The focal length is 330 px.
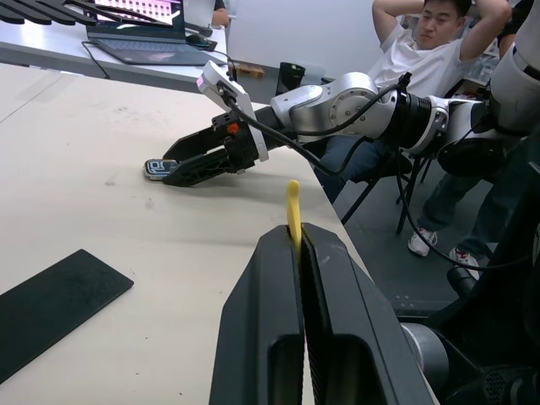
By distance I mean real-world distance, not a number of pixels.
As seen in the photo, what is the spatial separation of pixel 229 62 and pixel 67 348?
3.245 feet

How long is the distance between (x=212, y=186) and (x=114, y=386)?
0.775 ft

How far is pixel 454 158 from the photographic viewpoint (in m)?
0.370

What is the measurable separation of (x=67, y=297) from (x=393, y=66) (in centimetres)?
128.1

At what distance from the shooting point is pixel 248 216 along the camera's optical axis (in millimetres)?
352

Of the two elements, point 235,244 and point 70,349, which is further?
point 235,244

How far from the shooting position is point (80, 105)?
510 millimetres

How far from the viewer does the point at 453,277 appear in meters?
0.578

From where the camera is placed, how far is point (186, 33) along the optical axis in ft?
3.753

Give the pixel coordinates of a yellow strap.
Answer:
(292, 207)

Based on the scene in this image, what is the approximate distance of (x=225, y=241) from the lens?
31.2 cm

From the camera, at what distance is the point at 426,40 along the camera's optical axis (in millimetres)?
1129

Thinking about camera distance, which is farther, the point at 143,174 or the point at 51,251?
the point at 143,174

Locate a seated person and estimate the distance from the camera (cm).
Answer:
(421, 51), 114.9 cm

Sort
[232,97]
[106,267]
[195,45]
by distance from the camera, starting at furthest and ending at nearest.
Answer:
1. [195,45]
2. [232,97]
3. [106,267]

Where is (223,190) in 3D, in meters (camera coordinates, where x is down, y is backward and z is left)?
(-0.016, -0.383, 0.050)

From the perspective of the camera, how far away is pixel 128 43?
3.034 feet

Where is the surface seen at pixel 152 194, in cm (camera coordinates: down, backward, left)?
(-1.0, -35.1, 12.0)

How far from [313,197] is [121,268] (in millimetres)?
236
